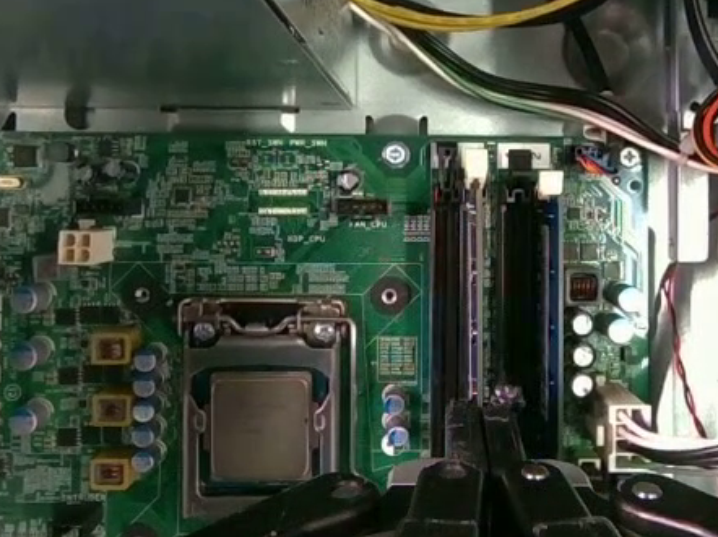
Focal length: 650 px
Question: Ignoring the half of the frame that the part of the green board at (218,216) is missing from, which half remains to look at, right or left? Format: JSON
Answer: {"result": "left"}

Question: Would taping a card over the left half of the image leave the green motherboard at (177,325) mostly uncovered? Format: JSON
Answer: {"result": "no"}

